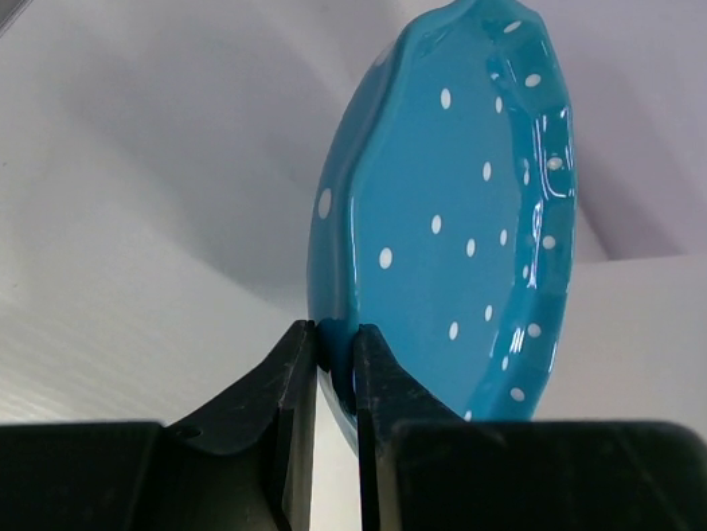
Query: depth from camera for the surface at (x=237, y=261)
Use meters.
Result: 0.249 m
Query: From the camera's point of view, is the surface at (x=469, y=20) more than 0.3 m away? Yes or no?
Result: no
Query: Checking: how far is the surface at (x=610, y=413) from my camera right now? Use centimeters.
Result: 30.5 cm
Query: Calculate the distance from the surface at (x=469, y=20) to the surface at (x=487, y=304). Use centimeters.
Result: 11.2 cm
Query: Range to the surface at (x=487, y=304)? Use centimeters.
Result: 22.6 cm
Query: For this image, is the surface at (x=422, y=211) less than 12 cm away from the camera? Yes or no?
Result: no
